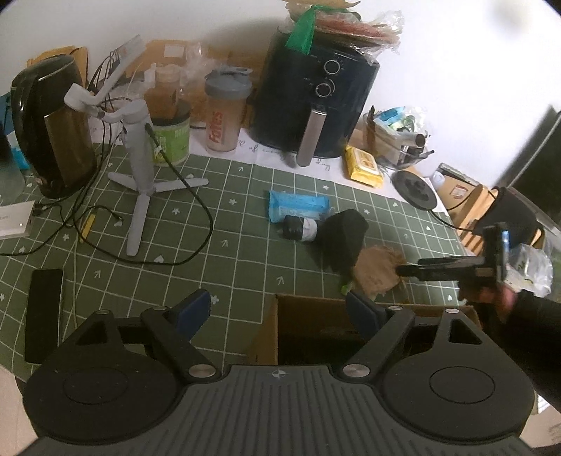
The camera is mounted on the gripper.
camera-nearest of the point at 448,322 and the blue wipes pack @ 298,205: The point at 448,322
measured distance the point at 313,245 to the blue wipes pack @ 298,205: 8 cm
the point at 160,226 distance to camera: 41 cm
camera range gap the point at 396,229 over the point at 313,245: 9 cm
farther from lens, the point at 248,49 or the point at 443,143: The point at 443,143
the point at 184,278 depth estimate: 37 cm
